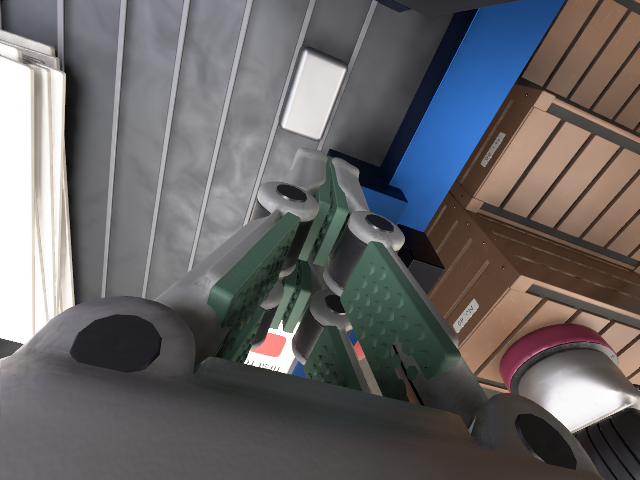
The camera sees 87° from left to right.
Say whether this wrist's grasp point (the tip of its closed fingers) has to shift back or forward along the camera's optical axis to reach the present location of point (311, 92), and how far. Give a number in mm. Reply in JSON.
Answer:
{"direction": "forward", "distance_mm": 279}

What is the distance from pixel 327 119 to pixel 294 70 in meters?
0.068

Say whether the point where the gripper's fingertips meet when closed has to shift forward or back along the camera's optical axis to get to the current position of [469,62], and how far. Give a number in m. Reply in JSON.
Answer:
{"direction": "forward", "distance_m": 0.242}

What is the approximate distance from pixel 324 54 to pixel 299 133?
0.094m

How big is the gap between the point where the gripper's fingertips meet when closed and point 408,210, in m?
0.357

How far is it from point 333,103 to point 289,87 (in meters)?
0.057

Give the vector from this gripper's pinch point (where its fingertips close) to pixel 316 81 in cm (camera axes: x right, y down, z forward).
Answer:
(0.1, -18.4, 27.4)

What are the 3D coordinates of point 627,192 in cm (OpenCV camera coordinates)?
(63.9, -9.9, 70.5)

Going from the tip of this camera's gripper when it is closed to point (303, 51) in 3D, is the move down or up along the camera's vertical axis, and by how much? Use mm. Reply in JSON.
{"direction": "up", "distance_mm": 210}

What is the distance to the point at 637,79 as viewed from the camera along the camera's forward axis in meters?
0.805

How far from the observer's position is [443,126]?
405 mm

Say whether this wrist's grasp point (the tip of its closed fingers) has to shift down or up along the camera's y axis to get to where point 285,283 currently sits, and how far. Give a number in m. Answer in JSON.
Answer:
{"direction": "down", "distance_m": 0.018}

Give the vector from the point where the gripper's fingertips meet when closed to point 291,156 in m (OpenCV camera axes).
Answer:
(-0.036, -0.117, 0.364)

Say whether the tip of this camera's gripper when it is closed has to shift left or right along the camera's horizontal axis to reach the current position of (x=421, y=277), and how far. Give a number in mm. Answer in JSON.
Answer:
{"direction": "right", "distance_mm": 116}

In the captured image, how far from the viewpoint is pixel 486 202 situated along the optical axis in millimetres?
713

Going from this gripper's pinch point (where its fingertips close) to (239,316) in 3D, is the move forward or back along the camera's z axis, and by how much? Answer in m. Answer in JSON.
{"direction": "back", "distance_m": 0.070}

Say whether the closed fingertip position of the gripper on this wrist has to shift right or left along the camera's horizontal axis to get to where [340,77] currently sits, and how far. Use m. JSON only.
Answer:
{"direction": "right", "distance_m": 0.030}

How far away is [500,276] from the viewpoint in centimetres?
56.5

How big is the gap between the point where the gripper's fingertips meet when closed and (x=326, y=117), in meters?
0.334

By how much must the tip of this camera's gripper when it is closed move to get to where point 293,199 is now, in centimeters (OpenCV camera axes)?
(-0.1, -0.5, -4.7)
